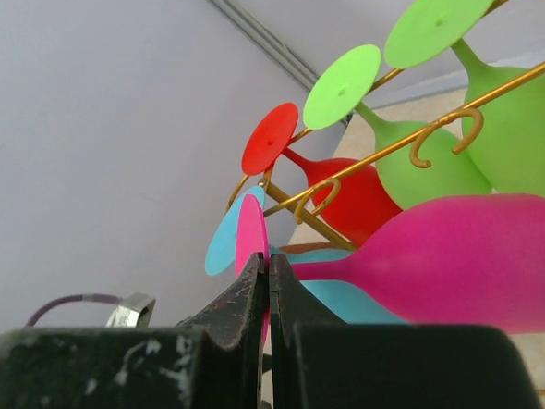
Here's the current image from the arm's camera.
Query: The surface at 10,89 — depth in centimeters? No need to be exact. Write numbers in words.
Result: Sixty-three centimetres
Query: Looking at this photo, what's the depth of the surface at 211,20 in centimeters? No need to be exact. Write numbers in words.
Result: Eighty centimetres
Query: Is the surface at 531,62 more than 100 centimetres from where the picture was taken? (yes/no)
Result: No
Query: What distance separates the surface at 463,246 from the surface at 343,243 in centimeters? No need to be exact. Write numbers in words.
Result: Seventeen centimetres
Query: What depth would a depth sensor at the camera report for the surface at 343,243 in centimeters? No need to be exact. Write numbers in words.
Result: Thirty-four centimetres
Query: Compute the depth of the surface at 194,33 in camera coordinates. [centimeters] No need to be exact. Write numbers in words.
Result: Seventy-nine centimetres
Query: How do the surface at 357,9 and the surface at 463,246 compare, which is closer to the camera?
Result: The surface at 463,246
